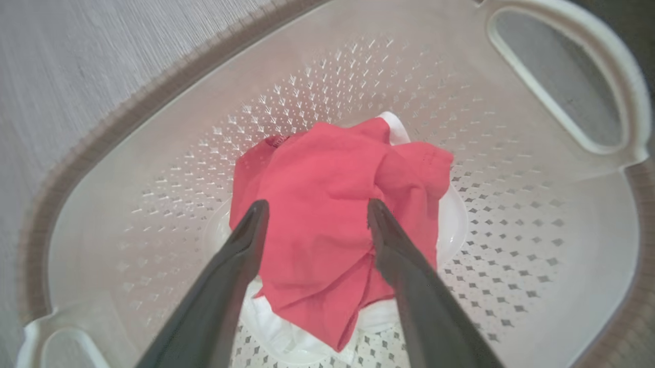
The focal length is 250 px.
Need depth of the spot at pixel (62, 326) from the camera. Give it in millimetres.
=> Roughly 121 millimeters
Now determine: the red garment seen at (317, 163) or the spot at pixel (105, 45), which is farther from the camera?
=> The spot at pixel (105, 45)
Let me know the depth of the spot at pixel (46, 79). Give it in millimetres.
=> Roughly 298 millimeters
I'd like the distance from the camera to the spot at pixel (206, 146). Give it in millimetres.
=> Roughly 163 millimeters
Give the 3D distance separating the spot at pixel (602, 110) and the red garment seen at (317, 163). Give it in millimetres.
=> Roughly 375 millimeters
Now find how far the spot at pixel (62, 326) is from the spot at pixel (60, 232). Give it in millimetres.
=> Roughly 50 millimeters
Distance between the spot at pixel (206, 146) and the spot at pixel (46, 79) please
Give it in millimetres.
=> Roughly 325 millimeters
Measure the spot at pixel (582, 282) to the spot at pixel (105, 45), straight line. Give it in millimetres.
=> Roughly 509 millimeters
